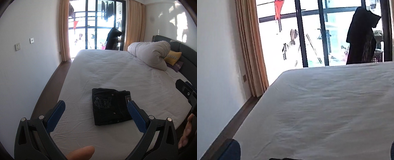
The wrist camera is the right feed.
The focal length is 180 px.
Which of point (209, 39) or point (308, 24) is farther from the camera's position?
point (308, 24)

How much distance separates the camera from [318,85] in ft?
3.867

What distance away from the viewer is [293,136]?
66.3cm

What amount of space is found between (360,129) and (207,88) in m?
1.423

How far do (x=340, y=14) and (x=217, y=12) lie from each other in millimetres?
1810

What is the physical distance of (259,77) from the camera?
2590 millimetres

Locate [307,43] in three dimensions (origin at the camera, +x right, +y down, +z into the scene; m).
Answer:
(0.189, -0.578, 2.909)

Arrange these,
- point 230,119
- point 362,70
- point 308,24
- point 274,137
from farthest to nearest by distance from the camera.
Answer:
1. point 308,24
2. point 230,119
3. point 362,70
4. point 274,137

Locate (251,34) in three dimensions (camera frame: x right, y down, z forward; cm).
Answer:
(-59.4, -60.2, 238.1)

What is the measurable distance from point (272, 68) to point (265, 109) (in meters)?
2.188

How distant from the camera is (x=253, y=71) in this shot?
8.262ft

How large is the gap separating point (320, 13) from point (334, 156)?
2541 mm

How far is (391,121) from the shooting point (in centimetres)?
65.5

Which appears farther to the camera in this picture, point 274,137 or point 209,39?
point 209,39

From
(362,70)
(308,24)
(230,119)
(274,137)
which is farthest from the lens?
(308,24)

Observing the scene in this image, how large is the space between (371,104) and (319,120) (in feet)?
0.908

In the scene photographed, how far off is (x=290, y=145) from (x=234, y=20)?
6.543 feet

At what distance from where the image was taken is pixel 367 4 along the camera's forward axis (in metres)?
2.461

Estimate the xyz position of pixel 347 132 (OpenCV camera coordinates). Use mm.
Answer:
(185, 192, 633)

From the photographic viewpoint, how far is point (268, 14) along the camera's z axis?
294.3cm

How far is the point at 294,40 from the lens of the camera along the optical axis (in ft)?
9.777

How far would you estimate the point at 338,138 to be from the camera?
2.000ft

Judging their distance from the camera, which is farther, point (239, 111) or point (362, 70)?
point (239, 111)
